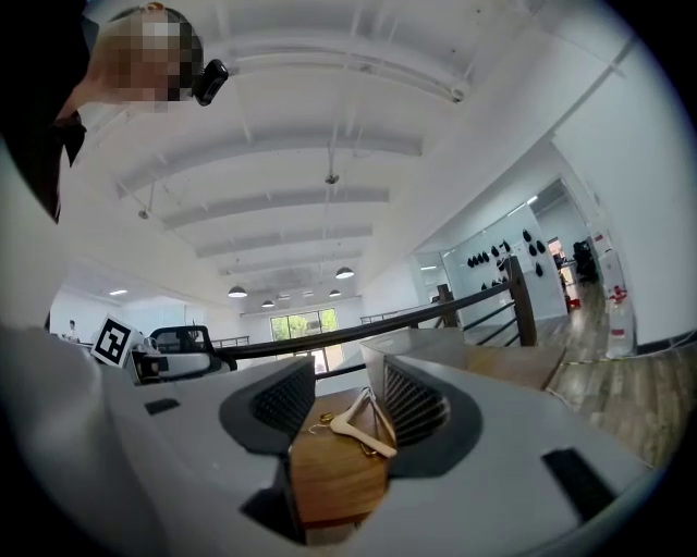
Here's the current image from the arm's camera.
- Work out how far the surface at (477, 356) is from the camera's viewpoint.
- 2.2ft.
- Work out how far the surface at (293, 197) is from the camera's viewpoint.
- 10.8ft.
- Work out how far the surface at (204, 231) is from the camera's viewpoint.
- 10.9ft.
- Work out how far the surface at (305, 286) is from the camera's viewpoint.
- 24.1ft.
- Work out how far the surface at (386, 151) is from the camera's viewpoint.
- 7.5ft.
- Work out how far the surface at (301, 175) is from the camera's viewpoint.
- 9.1ft.
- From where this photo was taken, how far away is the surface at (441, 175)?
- 7.2ft.
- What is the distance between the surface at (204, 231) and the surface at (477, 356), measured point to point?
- 17.5ft.
